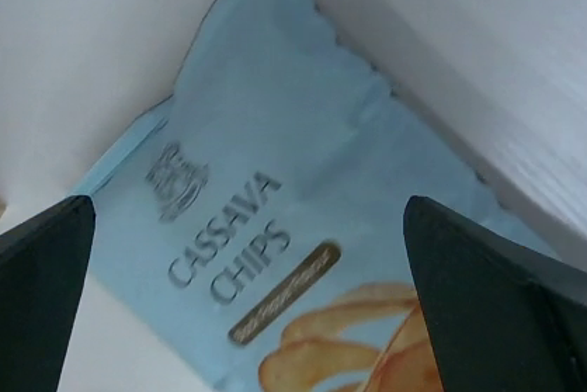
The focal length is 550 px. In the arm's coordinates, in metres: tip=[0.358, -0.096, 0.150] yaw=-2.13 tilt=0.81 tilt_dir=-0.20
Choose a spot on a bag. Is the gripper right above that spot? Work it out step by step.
Bag: at (252, 197)
Spot straight below the gripper: (300, 174)
Gap right in the picture ~ -0.019 m
Gap up in the picture ~ -0.009 m
Picture right, in the arm's axes = (cos(yaw), sin(yaw)) = (cos(-2.13), sin(-2.13)) = (-0.531, -0.848)
Picture up, in the arm's axes = (-sin(yaw), cos(yaw)) = (0.848, -0.531)
Move = gap right * picture right + gap up * picture up = -0.019 * (-0.531, -0.848) + (-0.009) * (0.848, -0.531) = (0.002, 0.021) m
Goal = tip + move = (0.358, -0.096) + (0.002, 0.021) = (0.360, -0.075) m
Length of the move = sqrt(0.002**2 + 0.021**2) = 0.021 m
Lined up (within 0.02 m)? 0.021 >= 0.02, so no
